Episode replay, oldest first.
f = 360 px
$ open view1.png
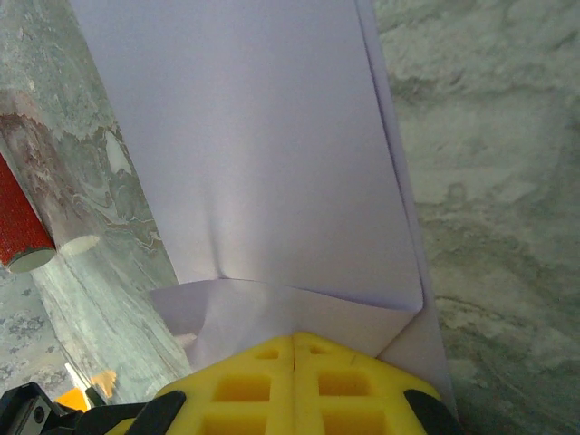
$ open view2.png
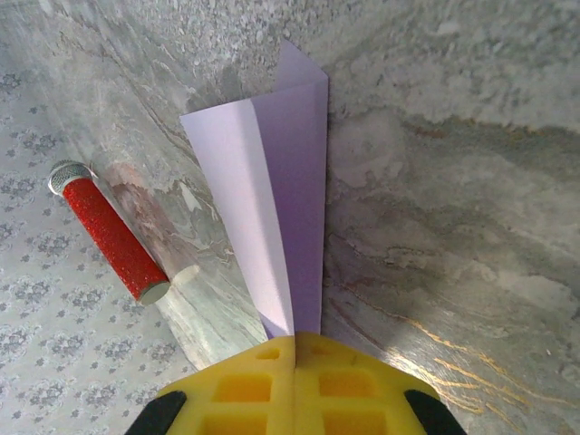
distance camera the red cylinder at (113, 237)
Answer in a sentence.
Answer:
I'd estimate 15.8 inches.
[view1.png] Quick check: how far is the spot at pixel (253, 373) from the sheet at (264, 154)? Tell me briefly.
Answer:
Just about 1.8 inches.
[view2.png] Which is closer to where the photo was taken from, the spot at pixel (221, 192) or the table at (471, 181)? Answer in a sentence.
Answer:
The table at (471, 181) sits closer.
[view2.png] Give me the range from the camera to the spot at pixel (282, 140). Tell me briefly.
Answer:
3.6 inches, roughly.
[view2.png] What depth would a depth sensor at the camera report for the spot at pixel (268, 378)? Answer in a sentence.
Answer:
That's 2.8 inches.
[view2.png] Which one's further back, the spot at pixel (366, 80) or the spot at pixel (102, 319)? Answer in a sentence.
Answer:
The spot at pixel (102, 319) is more distant.
